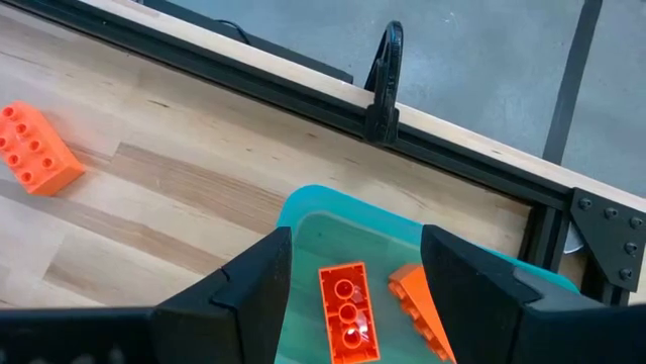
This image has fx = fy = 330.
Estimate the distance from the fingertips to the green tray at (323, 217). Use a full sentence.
The green tray at (323, 217) lies roughly 148 mm from the fingertips.
